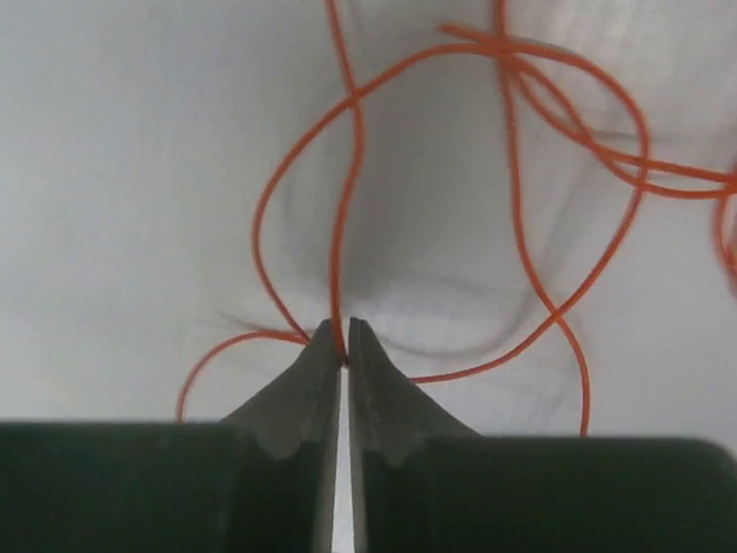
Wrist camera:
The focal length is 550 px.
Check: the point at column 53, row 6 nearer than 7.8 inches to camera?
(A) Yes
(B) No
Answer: (A)
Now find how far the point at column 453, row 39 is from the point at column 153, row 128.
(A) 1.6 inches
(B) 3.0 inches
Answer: (B)
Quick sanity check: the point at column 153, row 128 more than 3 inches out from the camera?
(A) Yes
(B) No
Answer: (A)
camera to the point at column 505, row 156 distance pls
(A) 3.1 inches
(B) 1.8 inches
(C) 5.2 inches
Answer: (C)
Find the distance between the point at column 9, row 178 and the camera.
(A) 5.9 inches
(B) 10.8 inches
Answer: (A)
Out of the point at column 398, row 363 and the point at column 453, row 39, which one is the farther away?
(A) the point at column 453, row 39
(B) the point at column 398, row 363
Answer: (B)
